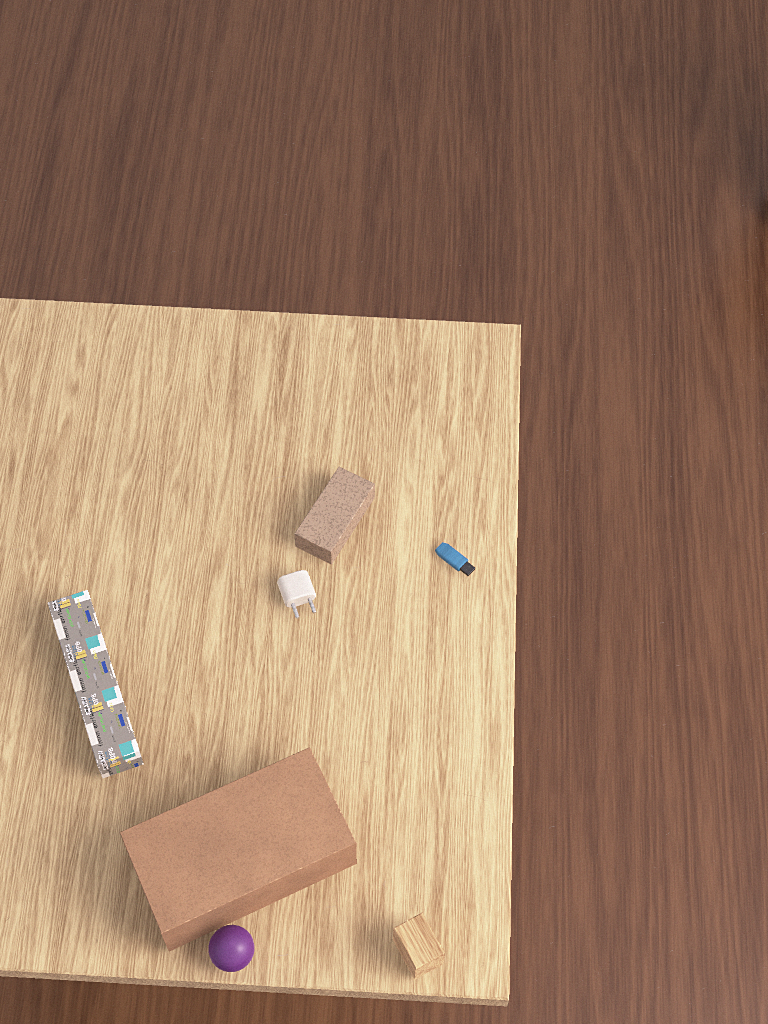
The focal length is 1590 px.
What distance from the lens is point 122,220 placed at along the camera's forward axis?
285.2cm

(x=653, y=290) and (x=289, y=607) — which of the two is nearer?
(x=289, y=607)

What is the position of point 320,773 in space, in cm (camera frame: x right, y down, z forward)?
(-6.2, 25.5, 155.4)

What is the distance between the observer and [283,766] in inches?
61.29

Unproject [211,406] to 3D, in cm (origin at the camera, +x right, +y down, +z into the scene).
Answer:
(-20.0, -12.2, 184.3)

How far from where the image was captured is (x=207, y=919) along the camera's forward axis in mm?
1505

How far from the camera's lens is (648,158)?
2.935 m

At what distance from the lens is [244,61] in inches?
119.88

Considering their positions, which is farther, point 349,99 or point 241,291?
point 349,99

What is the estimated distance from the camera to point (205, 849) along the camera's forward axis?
1515mm

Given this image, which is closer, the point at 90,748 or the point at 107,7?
the point at 90,748

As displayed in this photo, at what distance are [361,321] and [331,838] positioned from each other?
0.662m

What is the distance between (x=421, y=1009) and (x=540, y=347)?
1127 millimetres

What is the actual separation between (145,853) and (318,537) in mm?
396

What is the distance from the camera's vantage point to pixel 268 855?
1513mm

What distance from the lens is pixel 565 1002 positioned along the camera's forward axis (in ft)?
7.176

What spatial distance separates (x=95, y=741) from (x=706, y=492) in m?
1.307
